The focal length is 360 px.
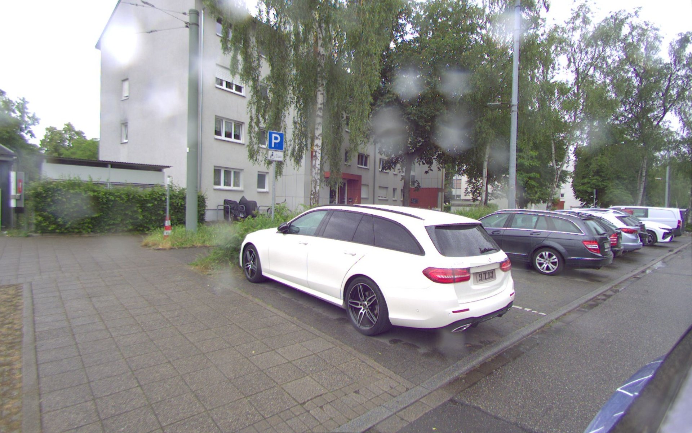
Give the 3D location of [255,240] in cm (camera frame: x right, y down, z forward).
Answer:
(-151, 48, 631)

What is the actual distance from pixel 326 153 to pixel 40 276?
10782 millimetres

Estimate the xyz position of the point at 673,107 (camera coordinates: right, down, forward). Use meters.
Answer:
(25.10, -7.61, 27.02)

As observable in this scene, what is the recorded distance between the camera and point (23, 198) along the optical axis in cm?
1079

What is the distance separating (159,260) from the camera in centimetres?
767

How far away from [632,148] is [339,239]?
108ft

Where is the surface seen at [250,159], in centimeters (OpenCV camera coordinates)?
(-308, -172, 1216)

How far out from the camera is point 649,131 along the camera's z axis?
100 feet

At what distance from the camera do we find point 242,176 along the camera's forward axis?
2098 centimetres

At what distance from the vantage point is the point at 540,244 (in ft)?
27.8

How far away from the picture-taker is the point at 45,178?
37.8 feet

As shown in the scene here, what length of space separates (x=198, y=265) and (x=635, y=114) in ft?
117

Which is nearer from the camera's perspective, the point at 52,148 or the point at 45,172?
the point at 45,172

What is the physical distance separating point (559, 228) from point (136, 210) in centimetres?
1278

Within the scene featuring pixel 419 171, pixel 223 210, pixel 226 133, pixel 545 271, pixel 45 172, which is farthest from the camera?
pixel 419 171

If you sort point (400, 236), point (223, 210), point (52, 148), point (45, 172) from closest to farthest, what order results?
point (400, 236), point (45, 172), point (223, 210), point (52, 148)

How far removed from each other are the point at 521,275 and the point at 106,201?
12.3m

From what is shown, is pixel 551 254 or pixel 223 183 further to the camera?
pixel 223 183

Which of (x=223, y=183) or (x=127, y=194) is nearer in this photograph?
(x=127, y=194)

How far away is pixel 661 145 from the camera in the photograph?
28247 millimetres

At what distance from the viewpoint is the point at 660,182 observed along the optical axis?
192 feet

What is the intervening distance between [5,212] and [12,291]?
9.93m

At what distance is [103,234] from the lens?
1150cm
